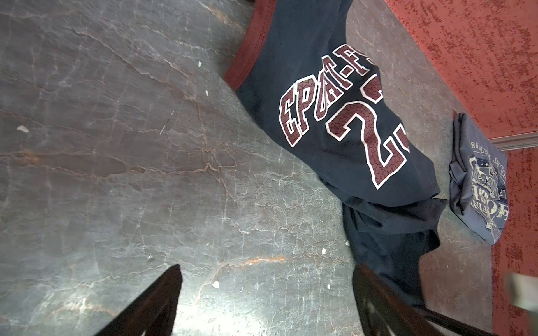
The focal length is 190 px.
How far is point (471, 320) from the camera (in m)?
0.446
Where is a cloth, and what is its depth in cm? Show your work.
Pixel: (479, 198)
Opposite edges: (478, 127), (479, 235)
Apparent span = √((479 − 478)² + (235 − 127)²) = 108 px
Actual span ≈ 26.9 cm
Depth = focal length × actual span / apparent span = 190 × 26.9 / 108 = 47.3 cm
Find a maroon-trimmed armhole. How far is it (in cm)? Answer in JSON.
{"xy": [258, 29], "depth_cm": 18.2}
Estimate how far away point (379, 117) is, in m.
0.245
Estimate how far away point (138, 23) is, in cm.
17.7
